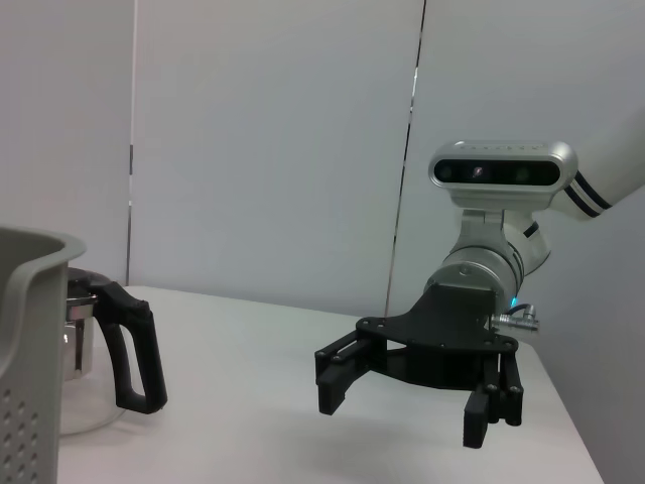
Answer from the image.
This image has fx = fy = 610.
From where the camera stands, is the big grey storage bin or the black handle closer? Answer: The big grey storage bin.
Width of the black handle greater than 2cm? Answer: Yes.
What is the longest dimension of the black handle? No need to be exact. Answer: 11cm.
